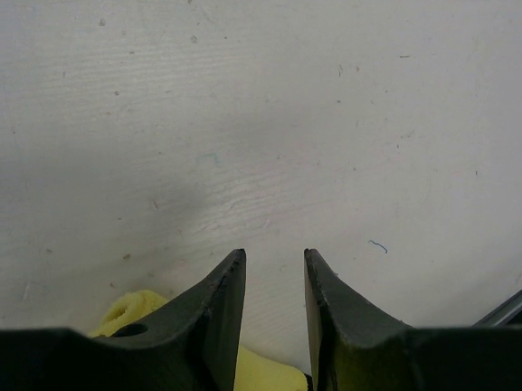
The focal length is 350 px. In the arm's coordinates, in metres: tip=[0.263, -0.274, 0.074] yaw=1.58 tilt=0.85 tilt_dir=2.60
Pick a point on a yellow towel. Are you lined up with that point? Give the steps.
Yellow towel: pixel (268, 384)
Where the gripper would land if lowered vertically: (222, 222)
Offset right in the picture ≈ 0.017 m
Offset up in the picture ≈ -0.096 m
Picture right, in the arm's axes = (cos(yaw), sin(yaw)) = (cos(1.58), sin(1.58)) = (-0.009, 1.000)
Picture up, in the arm's axes = (-sin(yaw), cos(yaw)) = (-1.000, -0.009)
Move = offset right × picture right + offset up × picture up = 0.017 × (-0.009, 1.000) + (-0.096) × (-1.000, -0.009) = (0.096, 0.018) m
Goal = tip + move = (0.263, -0.274) + (0.096, 0.018) = (0.359, -0.256) m
Distance to move = √(0.096² + 0.018²) = 0.098 m
Lined up (within 0.02 m)? 0.098 ≥ 0.02, so no
